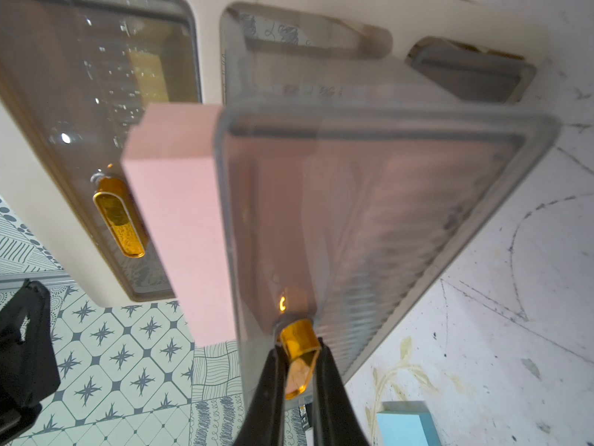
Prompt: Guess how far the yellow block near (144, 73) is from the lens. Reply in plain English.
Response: Roughly 10.4 centimeters from the viewpoint.

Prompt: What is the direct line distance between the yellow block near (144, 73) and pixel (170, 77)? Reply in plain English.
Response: Approximately 1.0 centimeters.

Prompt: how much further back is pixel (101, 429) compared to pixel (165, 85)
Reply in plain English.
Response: About 43.1 centimeters further away.

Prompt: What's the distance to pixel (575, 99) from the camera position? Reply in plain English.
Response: Estimated at 11.5 centimeters.

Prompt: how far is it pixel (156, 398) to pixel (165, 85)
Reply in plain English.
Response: I'd say 70.0 centimeters.

